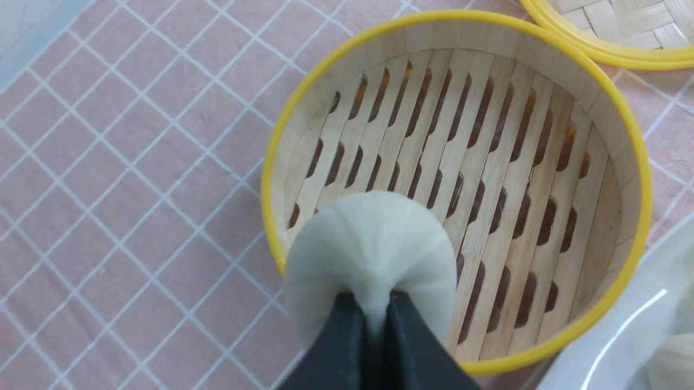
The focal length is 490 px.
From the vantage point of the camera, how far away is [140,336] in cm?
35.4

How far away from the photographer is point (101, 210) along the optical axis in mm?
383

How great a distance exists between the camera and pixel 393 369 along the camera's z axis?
8.2 cm

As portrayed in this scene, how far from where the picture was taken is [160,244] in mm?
369

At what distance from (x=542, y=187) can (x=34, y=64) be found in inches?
16.81

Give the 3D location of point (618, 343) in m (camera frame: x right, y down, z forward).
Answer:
(0.163, 0.087, 0.299)

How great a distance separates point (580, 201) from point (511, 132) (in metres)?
0.062

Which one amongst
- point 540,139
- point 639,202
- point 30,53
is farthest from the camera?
point 30,53

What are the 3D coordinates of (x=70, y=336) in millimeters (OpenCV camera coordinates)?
(-206, 99, 362)

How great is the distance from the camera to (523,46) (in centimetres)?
32.9

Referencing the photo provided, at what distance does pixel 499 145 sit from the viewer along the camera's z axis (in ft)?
1.070

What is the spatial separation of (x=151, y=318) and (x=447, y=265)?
29.7 cm

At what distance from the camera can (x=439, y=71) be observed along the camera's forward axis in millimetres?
344

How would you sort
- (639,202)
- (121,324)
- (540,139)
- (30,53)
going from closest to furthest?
1. (639,202)
2. (540,139)
3. (121,324)
4. (30,53)

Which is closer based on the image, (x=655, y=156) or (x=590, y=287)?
(x=590, y=287)

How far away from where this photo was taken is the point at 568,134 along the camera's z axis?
12.47 inches

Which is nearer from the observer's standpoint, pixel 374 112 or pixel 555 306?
pixel 555 306

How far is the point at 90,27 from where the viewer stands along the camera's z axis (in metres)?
0.427

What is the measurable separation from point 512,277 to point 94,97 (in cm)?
35.6

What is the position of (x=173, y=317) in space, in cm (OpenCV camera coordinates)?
(-12.7, 8.4, 35.4)

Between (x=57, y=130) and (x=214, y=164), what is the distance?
0.142 metres

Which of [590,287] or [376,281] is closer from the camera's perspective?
[376,281]

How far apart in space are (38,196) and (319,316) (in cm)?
36.9
